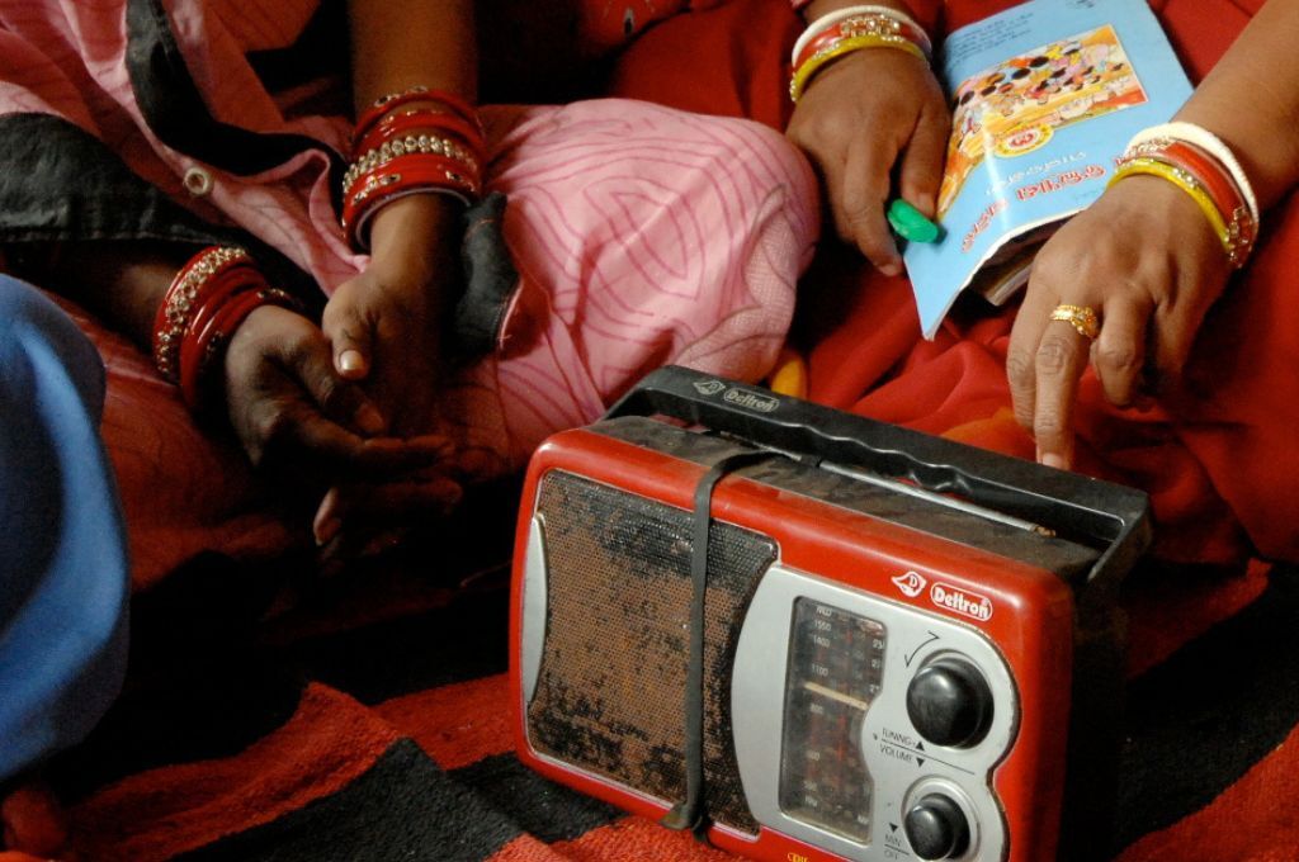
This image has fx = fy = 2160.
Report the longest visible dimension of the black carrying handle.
approximately 20.2 cm
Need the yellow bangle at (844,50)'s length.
approximately 6.6 cm
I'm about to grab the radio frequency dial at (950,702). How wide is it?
approximately 3.3 cm
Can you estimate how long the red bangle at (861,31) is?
approximately 6.3 cm
